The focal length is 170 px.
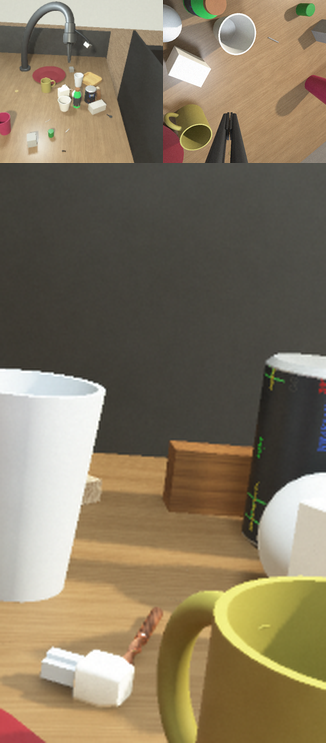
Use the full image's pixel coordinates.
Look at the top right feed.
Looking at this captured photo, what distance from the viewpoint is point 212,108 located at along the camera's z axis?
0.47 metres

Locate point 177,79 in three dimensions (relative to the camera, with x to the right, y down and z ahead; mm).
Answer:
(-154, -5, 399)

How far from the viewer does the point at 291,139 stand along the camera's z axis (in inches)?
27.23

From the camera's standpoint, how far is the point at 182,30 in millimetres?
363

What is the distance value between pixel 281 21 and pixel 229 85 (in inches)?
8.63

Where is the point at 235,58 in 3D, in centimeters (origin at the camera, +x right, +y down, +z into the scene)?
(-2.4, -5.8, 44.4)

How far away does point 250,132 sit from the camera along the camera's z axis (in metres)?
0.57

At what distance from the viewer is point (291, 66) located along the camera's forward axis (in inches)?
21.24

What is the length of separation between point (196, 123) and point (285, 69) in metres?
0.31

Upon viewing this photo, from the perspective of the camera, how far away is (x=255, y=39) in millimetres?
449

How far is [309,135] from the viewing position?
738mm

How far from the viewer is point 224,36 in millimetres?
405

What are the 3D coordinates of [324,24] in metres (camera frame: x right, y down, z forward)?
(0.229, -0.164, 0.501)

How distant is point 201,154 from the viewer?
0.52 meters

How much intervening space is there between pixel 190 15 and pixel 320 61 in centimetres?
43.9
